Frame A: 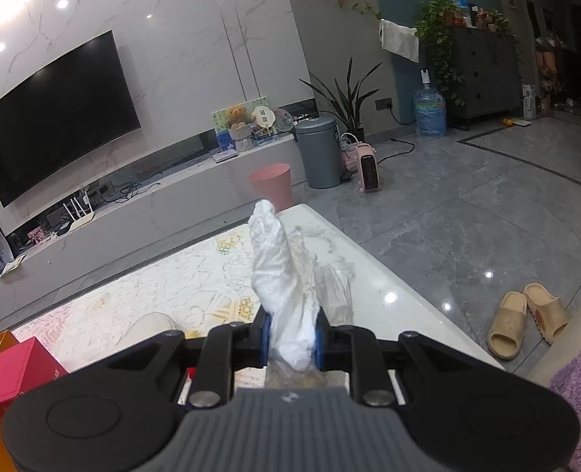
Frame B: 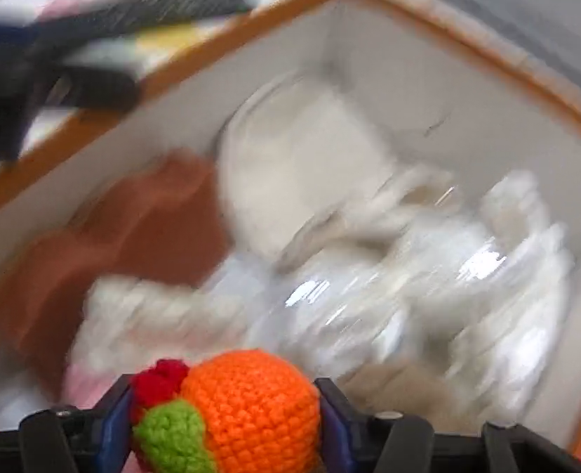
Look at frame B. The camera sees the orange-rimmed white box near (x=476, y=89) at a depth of 1 ft.
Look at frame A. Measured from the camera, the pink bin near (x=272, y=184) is 5 ft away.
